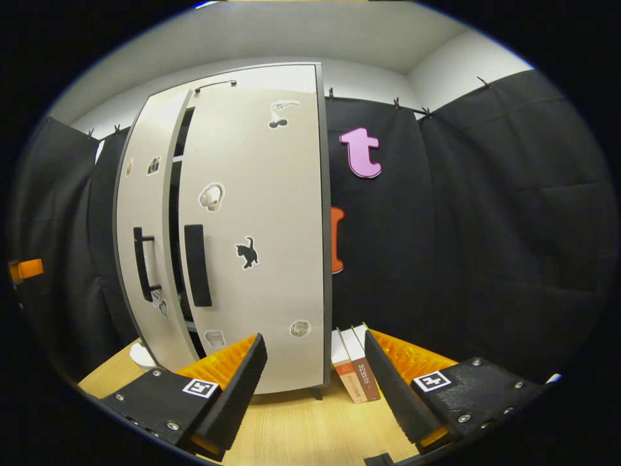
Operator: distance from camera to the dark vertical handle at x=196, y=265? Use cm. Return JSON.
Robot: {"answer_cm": 32.8}
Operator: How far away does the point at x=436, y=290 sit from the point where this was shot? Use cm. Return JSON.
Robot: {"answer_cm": 90.6}
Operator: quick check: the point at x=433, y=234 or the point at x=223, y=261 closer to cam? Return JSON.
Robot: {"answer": "point at x=223, y=261"}
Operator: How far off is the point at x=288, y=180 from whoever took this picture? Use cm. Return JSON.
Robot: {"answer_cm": 38.0}
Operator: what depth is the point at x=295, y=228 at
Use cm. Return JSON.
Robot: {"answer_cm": 38.3}
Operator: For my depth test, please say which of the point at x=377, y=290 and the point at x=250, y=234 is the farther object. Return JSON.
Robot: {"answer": "point at x=377, y=290"}
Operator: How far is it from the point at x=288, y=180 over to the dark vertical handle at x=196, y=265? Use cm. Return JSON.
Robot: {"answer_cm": 24.7}
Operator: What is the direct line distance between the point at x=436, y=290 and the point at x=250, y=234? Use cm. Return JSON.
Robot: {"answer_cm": 99.9}
